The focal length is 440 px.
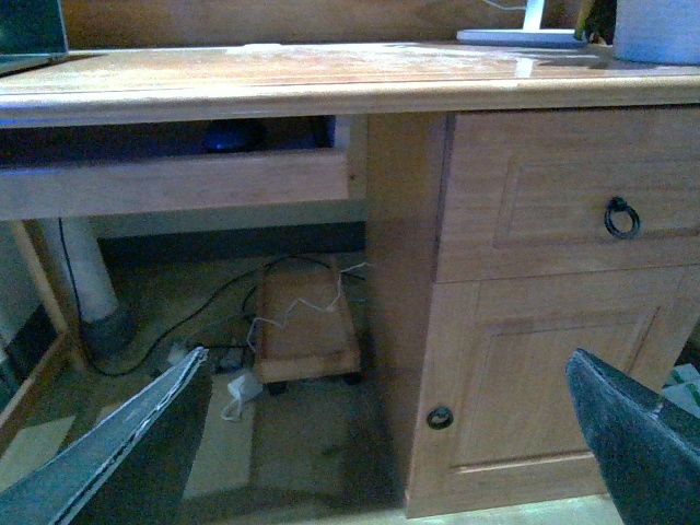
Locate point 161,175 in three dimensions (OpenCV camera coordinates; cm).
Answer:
(-17.0, -8.3, 39.0)

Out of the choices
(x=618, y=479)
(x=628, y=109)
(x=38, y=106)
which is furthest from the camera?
(x=628, y=109)

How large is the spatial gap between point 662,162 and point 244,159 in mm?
443

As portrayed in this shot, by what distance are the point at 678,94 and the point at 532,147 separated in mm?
145

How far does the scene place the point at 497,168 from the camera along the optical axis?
45.2 cm

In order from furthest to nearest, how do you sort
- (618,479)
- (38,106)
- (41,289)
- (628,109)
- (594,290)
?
(41,289) > (594,290) > (628,109) > (38,106) > (618,479)

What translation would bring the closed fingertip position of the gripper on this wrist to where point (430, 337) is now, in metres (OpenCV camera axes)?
(0.098, 0.070, 0.476)

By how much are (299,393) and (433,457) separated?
436mm

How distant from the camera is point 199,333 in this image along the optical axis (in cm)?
127.5

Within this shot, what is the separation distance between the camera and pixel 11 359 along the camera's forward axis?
101.7cm

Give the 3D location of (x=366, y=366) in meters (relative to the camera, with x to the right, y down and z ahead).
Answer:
(0.044, 0.256, 1.127)

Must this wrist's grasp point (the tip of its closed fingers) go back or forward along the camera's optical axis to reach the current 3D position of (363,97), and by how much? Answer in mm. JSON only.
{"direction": "forward", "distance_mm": 291}

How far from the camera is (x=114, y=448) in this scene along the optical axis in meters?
0.068

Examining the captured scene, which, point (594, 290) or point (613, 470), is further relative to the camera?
point (594, 290)

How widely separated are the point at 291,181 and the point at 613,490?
366 millimetres

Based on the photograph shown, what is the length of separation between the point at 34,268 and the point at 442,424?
966mm

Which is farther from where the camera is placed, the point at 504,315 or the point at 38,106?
the point at 504,315

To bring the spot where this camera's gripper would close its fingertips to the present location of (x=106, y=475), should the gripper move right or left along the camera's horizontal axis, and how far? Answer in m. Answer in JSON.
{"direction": "left", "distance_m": 0.044}

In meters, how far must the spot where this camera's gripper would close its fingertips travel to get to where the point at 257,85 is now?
0.349

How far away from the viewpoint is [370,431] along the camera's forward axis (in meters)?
0.958

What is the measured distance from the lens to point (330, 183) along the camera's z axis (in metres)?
0.423

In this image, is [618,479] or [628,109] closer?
[618,479]

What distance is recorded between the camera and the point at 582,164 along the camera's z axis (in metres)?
0.460

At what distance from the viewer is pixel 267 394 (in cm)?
105.9

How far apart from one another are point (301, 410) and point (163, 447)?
985 millimetres

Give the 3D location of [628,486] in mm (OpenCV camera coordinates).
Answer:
(53, 42, 82)

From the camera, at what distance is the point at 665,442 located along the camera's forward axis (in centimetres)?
7.3
